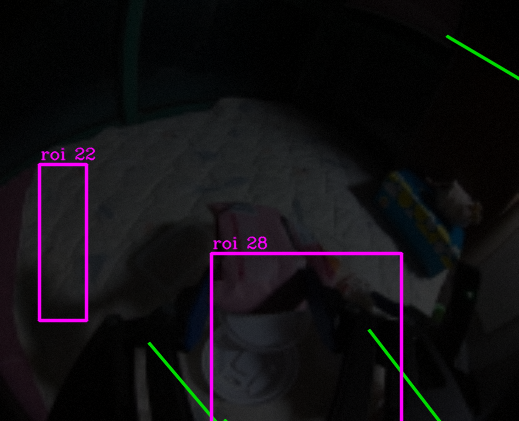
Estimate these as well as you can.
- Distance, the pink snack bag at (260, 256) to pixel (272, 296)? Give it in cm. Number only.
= 2.5
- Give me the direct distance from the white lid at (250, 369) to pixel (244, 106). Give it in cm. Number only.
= 60.4
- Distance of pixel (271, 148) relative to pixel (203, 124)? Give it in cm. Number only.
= 17.8
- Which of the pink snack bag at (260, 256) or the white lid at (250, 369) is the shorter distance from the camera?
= pink snack bag
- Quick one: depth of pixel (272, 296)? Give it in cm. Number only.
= 10.7
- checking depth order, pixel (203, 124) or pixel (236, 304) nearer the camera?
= pixel (236, 304)
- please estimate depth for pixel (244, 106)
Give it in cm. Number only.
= 51.8
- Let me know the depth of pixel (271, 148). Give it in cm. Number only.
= 42.0
